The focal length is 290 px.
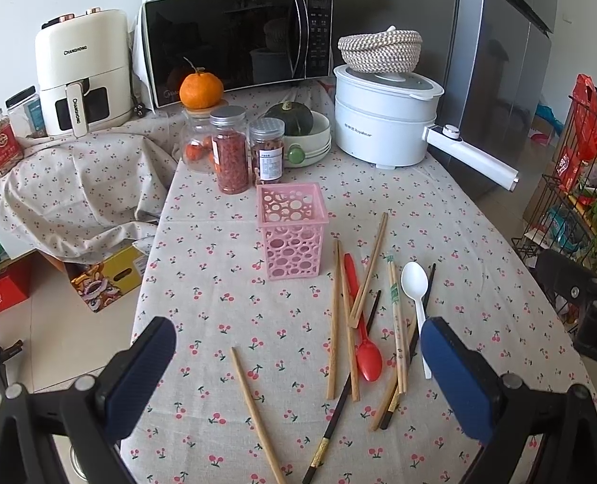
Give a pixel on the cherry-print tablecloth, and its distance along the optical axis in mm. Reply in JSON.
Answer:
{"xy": [214, 271], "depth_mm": 383}

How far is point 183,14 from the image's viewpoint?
41.3 cm

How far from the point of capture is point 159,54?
445 mm

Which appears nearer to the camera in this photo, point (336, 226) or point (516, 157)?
point (336, 226)

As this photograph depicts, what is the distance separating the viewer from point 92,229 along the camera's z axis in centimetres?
57.4

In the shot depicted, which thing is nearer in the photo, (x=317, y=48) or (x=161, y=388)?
(x=161, y=388)

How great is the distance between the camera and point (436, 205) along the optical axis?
19.80 inches

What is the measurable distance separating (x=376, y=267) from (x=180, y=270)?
0.890ft

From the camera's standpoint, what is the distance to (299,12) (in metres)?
0.518

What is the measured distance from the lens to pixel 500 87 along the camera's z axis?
0.612 meters

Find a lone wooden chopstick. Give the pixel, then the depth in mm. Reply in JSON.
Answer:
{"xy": [269, 451], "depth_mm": 217}

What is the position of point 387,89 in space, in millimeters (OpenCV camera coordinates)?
(157, -268, 447)

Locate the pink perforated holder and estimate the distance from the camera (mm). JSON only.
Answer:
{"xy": [292, 231], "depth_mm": 319}

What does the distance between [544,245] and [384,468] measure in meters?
0.566

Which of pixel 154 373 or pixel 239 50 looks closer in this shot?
pixel 154 373

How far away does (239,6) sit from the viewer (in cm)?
45.7

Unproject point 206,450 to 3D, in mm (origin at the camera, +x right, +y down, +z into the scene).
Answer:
(-87, 199, 216)

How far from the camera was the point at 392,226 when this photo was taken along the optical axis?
0.457 meters

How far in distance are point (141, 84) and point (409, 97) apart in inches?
23.00

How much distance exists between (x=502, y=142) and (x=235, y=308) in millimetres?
1051
